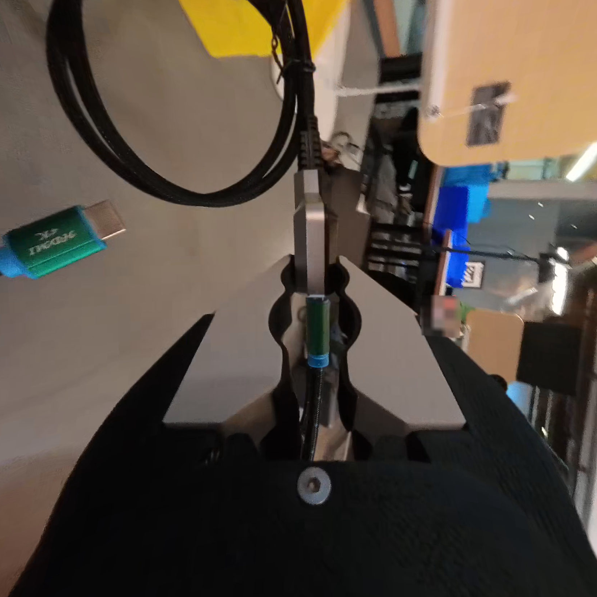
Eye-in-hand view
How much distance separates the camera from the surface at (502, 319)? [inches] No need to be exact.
Approx. 53 inches
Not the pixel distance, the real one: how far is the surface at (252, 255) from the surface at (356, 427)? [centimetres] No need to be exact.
Approx. 30 centimetres
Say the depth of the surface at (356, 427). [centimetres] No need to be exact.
Approx. 8 centimetres
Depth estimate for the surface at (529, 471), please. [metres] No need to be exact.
Approx. 0.05 metres
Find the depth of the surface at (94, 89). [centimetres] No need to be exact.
Approx. 12 centimetres
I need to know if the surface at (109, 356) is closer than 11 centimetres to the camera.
No
